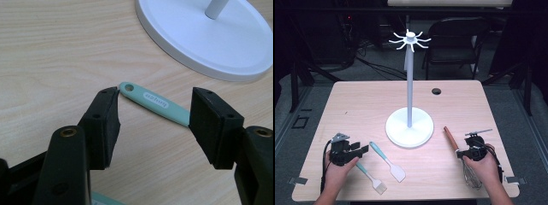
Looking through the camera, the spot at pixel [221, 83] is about 8.0 inches away.
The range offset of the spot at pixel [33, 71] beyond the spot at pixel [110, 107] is 2.6 inches.
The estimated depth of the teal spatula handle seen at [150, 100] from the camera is 6.3 inches.
